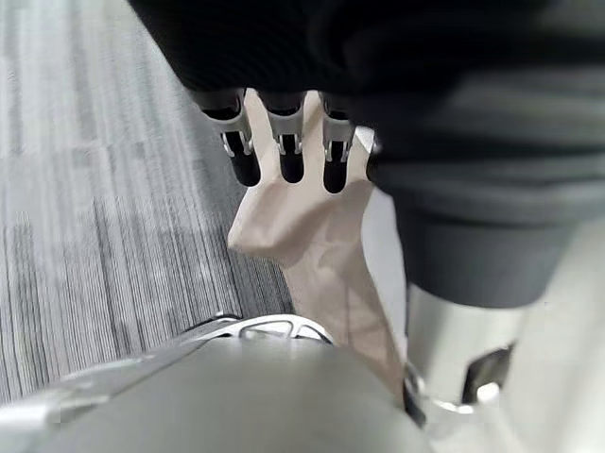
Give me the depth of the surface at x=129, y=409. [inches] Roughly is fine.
6 in
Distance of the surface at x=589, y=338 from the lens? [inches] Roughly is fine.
7 in
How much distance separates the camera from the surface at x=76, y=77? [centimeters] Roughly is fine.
47 cm
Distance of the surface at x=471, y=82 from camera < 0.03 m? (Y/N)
N
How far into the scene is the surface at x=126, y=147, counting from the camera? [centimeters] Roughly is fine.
47 cm
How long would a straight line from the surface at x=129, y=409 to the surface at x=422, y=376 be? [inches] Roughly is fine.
7 in
